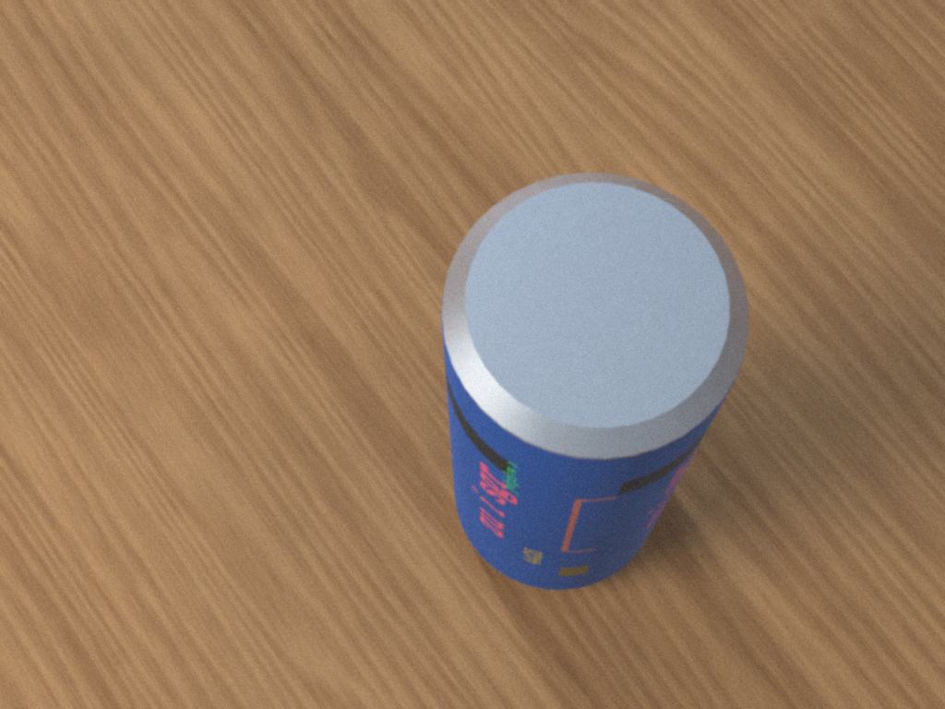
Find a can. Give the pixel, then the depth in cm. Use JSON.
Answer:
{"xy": [583, 369], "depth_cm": 22.3}

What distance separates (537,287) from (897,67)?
0.710ft

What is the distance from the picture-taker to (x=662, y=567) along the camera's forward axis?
1.137 ft

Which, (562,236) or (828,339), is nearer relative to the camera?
(562,236)

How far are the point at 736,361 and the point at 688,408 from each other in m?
0.013

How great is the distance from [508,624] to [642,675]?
0.036 m

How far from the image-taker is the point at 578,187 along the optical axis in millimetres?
235

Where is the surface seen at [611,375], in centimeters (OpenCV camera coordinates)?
(2.3, 0.3, 22.3)

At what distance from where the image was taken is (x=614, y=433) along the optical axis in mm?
220

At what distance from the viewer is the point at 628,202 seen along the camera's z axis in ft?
0.767

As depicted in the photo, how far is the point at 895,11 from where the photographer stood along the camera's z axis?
40.3 centimetres

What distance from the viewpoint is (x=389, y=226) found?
0.380 meters

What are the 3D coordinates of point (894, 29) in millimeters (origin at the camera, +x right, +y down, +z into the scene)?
(126, -97, 401)

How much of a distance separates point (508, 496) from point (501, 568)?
75 millimetres

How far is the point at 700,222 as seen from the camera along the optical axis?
23.4 cm

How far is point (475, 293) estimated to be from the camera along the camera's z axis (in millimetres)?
228

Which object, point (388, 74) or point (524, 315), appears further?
point (388, 74)

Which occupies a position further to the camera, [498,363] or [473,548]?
[473,548]
